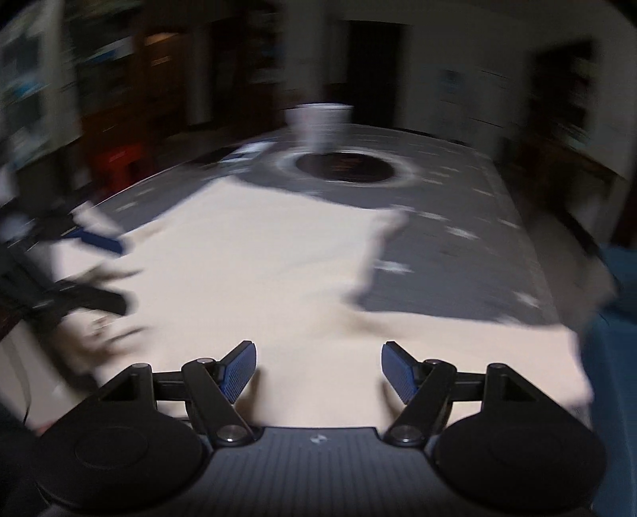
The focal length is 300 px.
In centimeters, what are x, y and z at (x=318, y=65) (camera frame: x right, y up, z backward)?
(0.2, 300.6, -346.5)

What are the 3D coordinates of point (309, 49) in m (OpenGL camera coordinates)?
(-0.124, 3.254, -3.344)

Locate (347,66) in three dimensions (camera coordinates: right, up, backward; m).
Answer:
(0.484, 3.420, -3.946)

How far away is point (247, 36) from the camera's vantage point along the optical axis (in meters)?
2.810

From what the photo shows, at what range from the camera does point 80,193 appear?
139.5cm

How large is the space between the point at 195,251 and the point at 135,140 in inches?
90.66

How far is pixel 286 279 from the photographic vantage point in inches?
10.33

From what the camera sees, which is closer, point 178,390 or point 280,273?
point 178,390

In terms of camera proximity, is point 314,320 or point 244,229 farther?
point 244,229

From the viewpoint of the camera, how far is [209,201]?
1.280 ft

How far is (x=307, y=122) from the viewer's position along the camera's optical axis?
622 mm

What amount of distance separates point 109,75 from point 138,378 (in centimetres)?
267.6

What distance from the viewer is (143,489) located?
32 millimetres

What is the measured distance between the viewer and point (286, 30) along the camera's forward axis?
3.202m

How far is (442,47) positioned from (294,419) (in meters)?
5.141

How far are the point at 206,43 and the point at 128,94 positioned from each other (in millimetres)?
2915

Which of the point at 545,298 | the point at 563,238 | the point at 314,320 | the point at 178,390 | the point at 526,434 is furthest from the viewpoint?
the point at 563,238

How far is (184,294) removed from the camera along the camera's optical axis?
245 mm

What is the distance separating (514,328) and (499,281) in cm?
9.3

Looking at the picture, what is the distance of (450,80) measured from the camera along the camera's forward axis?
353.2 cm

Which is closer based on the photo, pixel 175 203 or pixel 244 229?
pixel 244 229

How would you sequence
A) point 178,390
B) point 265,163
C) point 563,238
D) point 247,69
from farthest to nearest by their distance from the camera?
1. point 247,69
2. point 563,238
3. point 265,163
4. point 178,390

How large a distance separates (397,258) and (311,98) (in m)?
4.298
